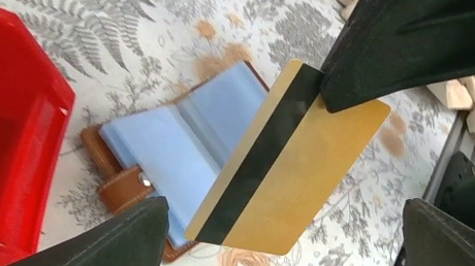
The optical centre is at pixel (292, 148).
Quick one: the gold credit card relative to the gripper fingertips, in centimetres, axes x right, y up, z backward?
0.5, 1.9, -2.1

